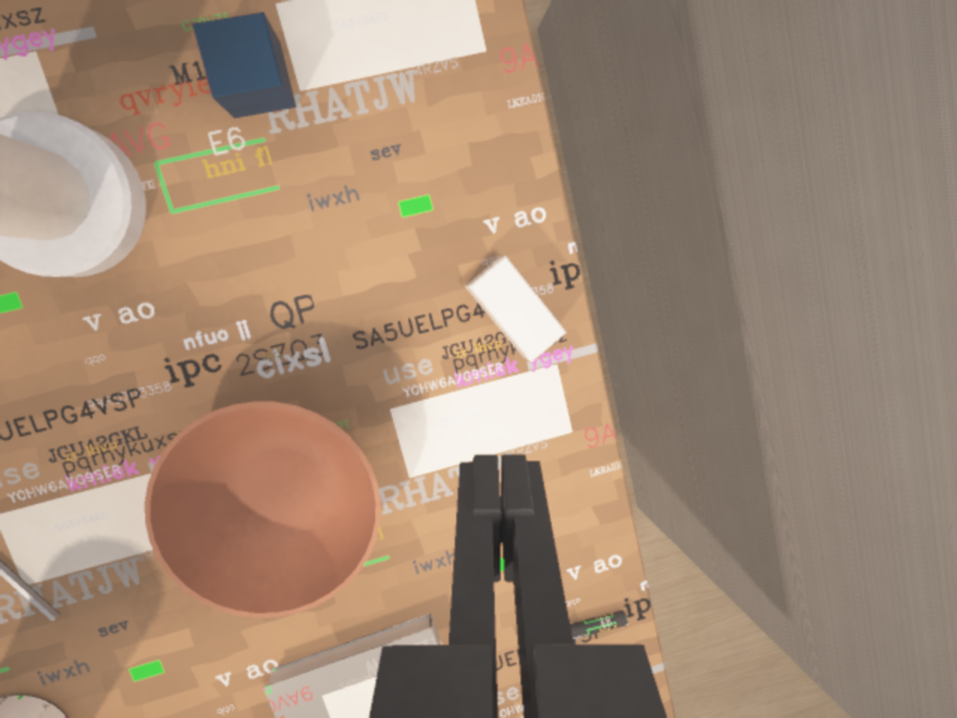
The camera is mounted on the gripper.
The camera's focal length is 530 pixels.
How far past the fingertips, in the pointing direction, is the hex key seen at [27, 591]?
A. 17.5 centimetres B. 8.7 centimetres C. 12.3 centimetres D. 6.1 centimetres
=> C. 12.3 centimetres
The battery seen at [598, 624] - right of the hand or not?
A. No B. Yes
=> B. Yes
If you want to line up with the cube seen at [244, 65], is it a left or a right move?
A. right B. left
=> B. left
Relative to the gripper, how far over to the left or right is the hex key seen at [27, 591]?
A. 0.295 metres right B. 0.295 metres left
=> B. 0.295 metres left
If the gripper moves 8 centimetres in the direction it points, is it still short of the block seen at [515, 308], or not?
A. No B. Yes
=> B. Yes
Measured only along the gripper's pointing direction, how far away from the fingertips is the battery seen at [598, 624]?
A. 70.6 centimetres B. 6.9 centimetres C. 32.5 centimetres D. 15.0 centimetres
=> D. 15.0 centimetres
